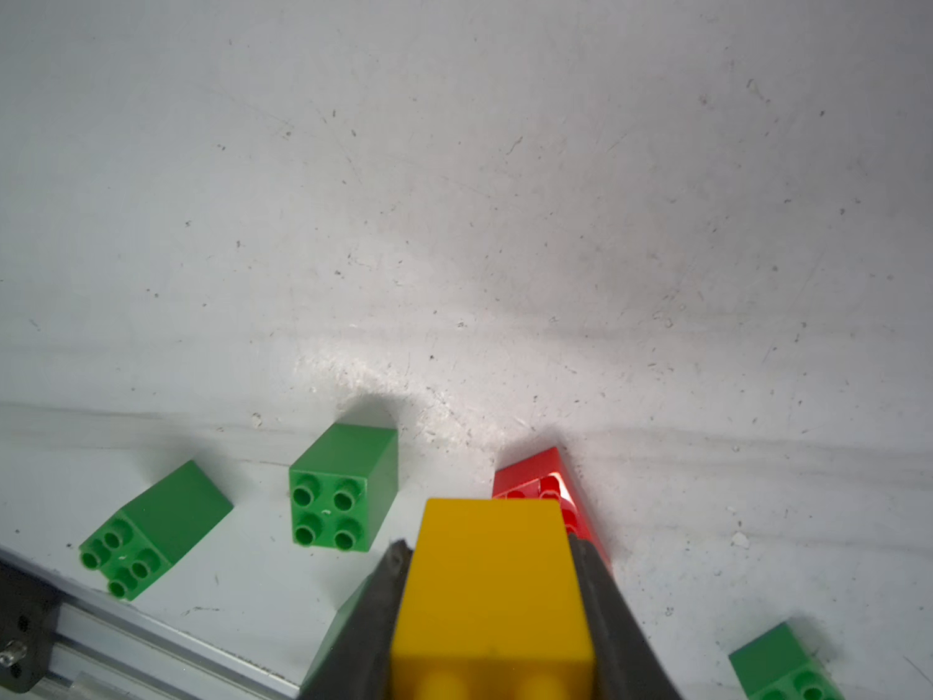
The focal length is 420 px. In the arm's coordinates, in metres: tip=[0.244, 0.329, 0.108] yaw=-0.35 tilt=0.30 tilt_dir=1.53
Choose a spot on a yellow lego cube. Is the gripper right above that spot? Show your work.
Yellow lego cube: pixel (493, 593)
Spot straight below the gripper: (514, 410)
Error right in the image ≈ 0.001 m
Error up in the image ≈ 0.012 m (measured in the arm's xy plane; from this camera angle, the point appears below the landing spot)
Image right, in the arm's axes = (cos(yaw), sin(yaw)) = (cos(-0.35), sin(-0.35)) = (0.939, -0.343)
Image up, in the arm's axes = (-sin(yaw), cos(yaw)) = (0.343, 0.939)
Move = error right × image right + error up × image up = 0.001 × (0.939, -0.343) + 0.012 × (0.343, 0.939) = (0.005, 0.011) m
Goal = tip + move = (0.244, 0.329) + (0.005, 0.011) = (0.249, 0.340) m
Distance to move = √(0.005² + 0.011²) = 0.012 m
Lined up (within 0.02 m)? 0.012 < 0.02, so yes
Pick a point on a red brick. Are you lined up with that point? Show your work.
Red brick: pixel (547, 485)
Spot straight below the gripper: (514, 410)
Error right in the image ≈ 0.015 m
Error up in the image ≈ -0.023 m
Image right, in the arm's axes = (cos(yaw), sin(yaw)) = (cos(-0.35), sin(-0.35)) = (0.939, -0.343)
Image up, in the arm's axes = (-sin(yaw), cos(yaw)) = (0.343, 0.939)
Move = error right × image right + error up × image up = 0.015 × (0.939, -0.343) + (-0.023) × (0.343, 0.939) = (0.006, -0.027) m
Goal = tip + move = (0.244, 0.329) + (0.006, -0.027) = (0.250, 0.302) m
Distance to move = √(0.006² + (-0.027)²) = 0.028 m
Lined up (within 0.02 m)? 0.028 ≥ 0.02, so no
